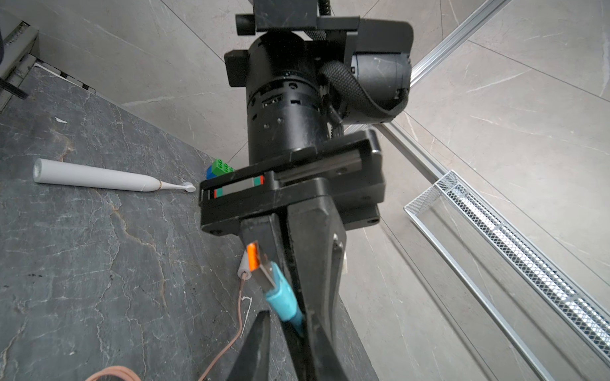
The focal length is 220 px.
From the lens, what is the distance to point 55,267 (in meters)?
0.194

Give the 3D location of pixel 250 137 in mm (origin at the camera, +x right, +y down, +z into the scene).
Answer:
(-34, -31, 137)

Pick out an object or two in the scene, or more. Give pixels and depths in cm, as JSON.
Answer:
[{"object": "white electric toothbrush", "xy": [97, 179], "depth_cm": 26.2}]

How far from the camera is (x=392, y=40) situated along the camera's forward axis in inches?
6.61

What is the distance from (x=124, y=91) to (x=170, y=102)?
0.288 ft

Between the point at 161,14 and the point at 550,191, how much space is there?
86.9cm

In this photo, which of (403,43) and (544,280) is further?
(544,280)

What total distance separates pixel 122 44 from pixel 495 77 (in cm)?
89.3

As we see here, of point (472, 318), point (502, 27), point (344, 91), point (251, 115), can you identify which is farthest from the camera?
point (502, 27)

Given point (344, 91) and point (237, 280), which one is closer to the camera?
point (344, 91)

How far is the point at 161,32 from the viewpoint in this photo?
1.376 feet

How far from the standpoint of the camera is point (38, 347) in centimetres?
15.9

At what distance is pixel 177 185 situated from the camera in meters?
0.374

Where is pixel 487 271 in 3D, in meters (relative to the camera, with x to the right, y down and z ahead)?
(0.416, 0.174, 0.537)

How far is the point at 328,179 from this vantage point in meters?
0.117

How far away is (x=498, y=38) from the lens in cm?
66.7

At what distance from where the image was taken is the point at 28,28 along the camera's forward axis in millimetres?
332

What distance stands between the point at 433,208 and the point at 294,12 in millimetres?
628
